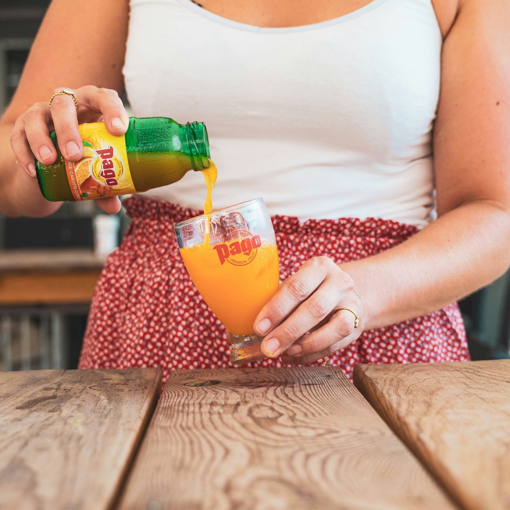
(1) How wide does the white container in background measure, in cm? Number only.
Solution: 6.1
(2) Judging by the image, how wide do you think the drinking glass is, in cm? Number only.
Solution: 6.9
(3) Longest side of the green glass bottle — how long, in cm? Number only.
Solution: 13.9
